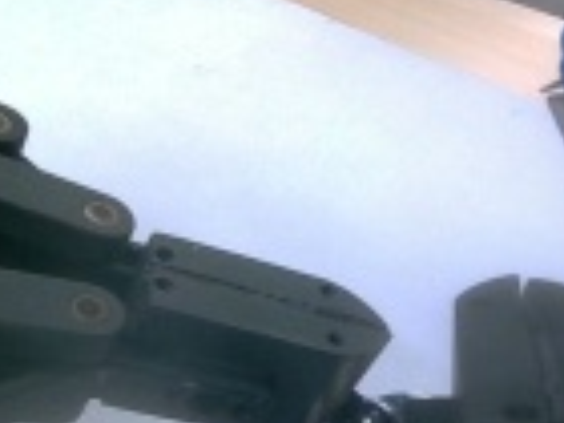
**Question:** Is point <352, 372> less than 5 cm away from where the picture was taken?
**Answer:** No

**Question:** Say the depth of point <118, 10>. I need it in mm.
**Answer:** Approx. 357 mm

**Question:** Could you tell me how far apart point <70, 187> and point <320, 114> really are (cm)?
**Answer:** Approx. 15.8 cm

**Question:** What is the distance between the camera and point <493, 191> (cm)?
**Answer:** Approx. 24.9 cm

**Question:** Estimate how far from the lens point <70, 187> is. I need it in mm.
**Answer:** Approx. 139 mm

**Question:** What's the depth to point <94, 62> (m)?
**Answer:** Approx. 0.325 m

